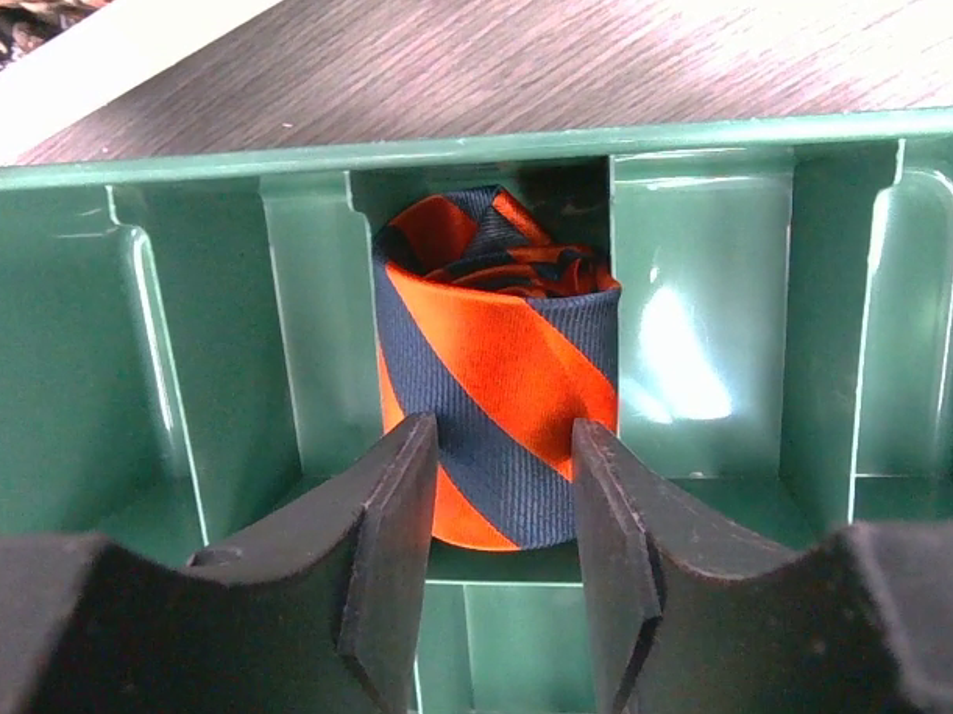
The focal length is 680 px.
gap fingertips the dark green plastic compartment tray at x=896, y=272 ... 5.9 inches
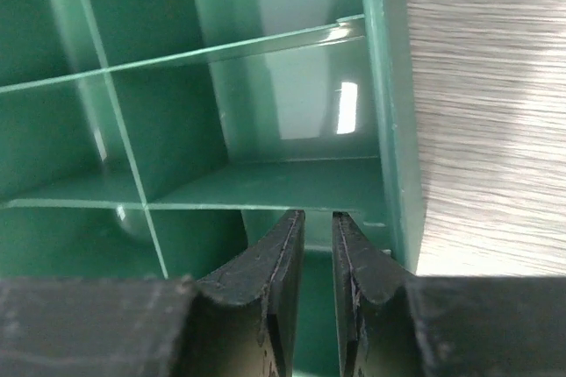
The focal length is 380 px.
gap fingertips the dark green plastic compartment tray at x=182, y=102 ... 3.8 inches
